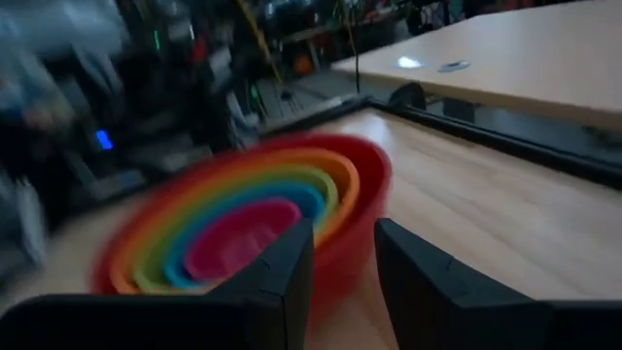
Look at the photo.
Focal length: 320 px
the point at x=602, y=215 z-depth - 0.268 meters.
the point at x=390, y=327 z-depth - 0.238 meters.
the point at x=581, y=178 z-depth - 0.326 meters.
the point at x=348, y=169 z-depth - 0.267 meters.
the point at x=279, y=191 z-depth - 0.333 meters.
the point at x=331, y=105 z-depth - 0.782 meters.
